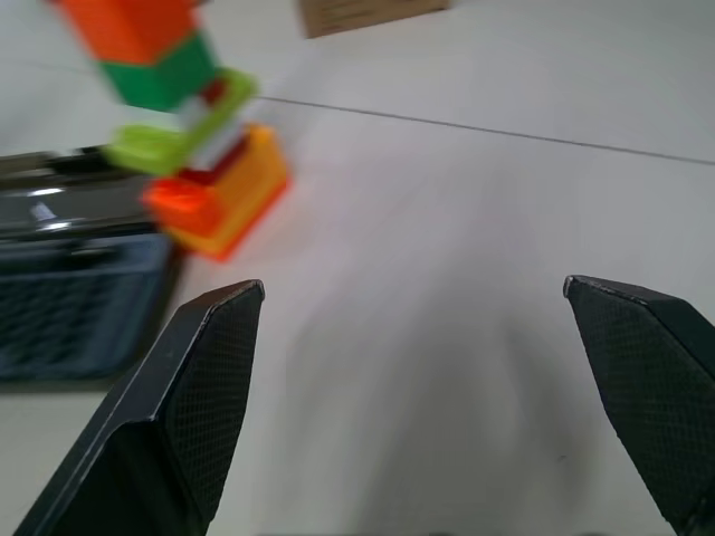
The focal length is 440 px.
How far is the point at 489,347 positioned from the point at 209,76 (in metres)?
0.159

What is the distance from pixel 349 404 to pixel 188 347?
110 millimetres

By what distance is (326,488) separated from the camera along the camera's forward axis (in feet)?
0.492

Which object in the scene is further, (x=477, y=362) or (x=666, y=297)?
(x=477, y=362)

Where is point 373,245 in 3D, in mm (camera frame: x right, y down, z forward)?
(11, -11, 217)

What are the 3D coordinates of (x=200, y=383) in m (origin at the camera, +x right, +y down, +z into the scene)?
(-0.023, 0.018, 0.067)

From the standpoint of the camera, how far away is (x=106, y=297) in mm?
208

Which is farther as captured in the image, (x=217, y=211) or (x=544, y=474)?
(x=217, y=211)

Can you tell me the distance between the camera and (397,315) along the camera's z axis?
187 millimetres

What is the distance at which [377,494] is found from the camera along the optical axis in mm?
146

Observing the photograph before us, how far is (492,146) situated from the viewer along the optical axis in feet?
0.810

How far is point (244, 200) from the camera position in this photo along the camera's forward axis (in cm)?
22.5

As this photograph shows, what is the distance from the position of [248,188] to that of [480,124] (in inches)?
5.57

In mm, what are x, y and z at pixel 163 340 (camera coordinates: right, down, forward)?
(-30, 11, 69)

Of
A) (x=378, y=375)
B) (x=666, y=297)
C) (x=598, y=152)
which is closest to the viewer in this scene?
(x=666, y=297)

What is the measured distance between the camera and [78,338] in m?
0.195

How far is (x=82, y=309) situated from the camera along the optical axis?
20.5cm

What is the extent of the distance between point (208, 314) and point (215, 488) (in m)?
0.028

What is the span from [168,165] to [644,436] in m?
0.182

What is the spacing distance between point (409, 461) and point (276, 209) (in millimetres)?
152

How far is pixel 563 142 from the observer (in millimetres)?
241

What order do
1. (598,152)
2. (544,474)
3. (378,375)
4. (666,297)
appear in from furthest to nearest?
1. (598,152)
2. (378,375)
3. (544,474)
4. (666,297)
